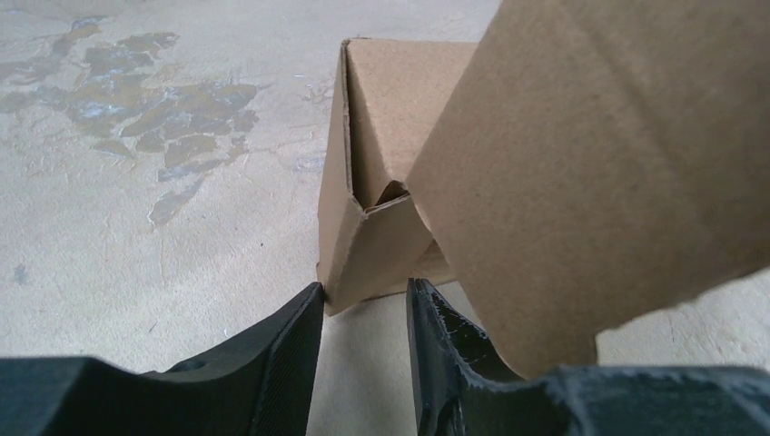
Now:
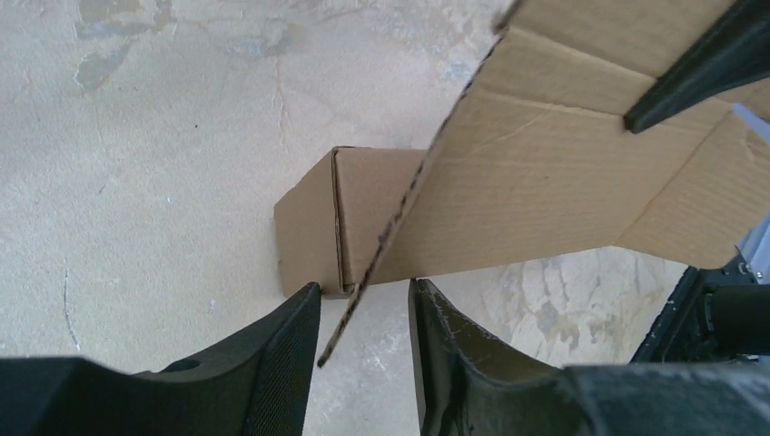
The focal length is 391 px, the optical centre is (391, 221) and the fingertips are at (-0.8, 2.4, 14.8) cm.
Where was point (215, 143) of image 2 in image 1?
[282, 260]
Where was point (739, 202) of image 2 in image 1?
out of view
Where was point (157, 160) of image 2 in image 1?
[217, 286]
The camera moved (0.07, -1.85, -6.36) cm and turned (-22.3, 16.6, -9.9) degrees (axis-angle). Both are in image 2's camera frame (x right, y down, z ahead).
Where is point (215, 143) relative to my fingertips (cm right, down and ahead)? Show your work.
Same point in image 1: (282, 260)
Lens distortion: small
Without the rotation = (282, 260) rotated by (22.3, -16.6, 9.9) degrees = (143, 63)
Disparity in y = 63 - 143 = -80 px
Pixels from centre = 63 - 221 = -158 px
Depth = (focal length * move down - pixels from centre * move ahead) / disparity = (391 * (-1.85) - (-158) * (-6.36)) / (-80) = (-723.35 - 1004.88) / (-80) = -1728.23 / (-80) = 21.6 cm
Right of the camera = (x - centre x) * depth / focal length = (215 - 391) * 21.6 / 391 = -9.7 cm
Down from the camera = (y - centre y) * depth / focal length = (143 - 221) * 21.6 / 391 = -4.3 cm
From the fingertips = (right, down, depth) - fingertips = (-9.7, -4.3, 21.6) - (-0.8, 2.4, 14.8) = (-8.9, -6.7, 6.8) cm
Would closing now pinch that exact spot? no
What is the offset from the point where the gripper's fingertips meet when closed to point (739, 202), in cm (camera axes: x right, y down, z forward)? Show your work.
Same point in image 1: out of view, so can't triangulate
Depth ~ 18.7 cm
Right of the camera ~ 16.9 cm
Down from the camera ~ -0.9 cm
From the fingertips = (right, down, depth) - fingertips = (16.9, -0.9, 18.7) - (-0.8, 2.4, 14.8) = (17.7, -3.3, 3.9) cm
Would closing now pinch that exact spot? no
